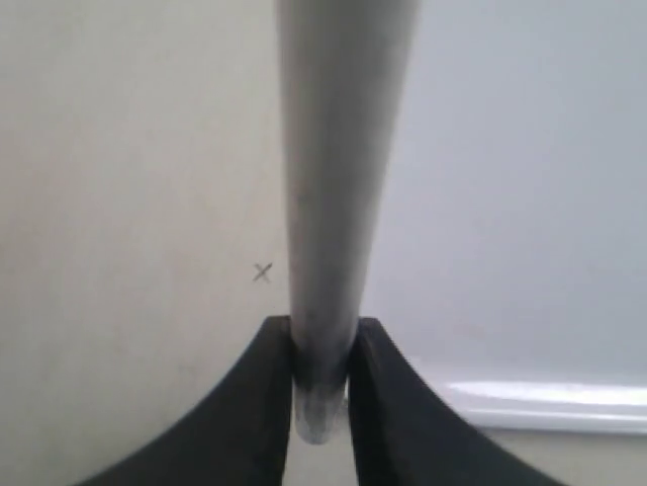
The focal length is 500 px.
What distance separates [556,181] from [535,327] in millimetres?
56

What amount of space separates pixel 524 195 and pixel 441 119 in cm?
4.1

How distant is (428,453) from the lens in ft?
0.217

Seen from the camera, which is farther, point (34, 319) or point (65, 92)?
point (34, 319)

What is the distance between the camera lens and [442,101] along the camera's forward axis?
0.570 feet

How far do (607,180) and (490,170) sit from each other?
1.59 inches

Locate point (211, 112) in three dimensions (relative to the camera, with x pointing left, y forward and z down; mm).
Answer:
(40, 181, -39)

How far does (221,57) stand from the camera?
177mm

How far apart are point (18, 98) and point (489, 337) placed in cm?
19.8

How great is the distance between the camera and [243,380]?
0.086m

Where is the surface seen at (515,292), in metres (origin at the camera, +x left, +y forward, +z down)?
(-0.073, 0.189, 0.027)

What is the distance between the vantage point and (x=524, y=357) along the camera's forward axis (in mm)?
195

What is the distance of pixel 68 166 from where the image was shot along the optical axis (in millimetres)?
189

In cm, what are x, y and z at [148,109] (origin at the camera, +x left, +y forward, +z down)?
(6.3, 18.2, -4.0)

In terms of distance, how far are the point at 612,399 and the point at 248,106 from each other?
179mm

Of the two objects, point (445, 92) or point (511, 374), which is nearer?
point (445, 92)

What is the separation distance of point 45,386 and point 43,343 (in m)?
0.020

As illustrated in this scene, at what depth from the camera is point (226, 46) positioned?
17.6 cm

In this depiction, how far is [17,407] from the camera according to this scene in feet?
0.709

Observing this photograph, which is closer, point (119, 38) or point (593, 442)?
point (119, 38)

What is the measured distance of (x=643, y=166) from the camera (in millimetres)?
176
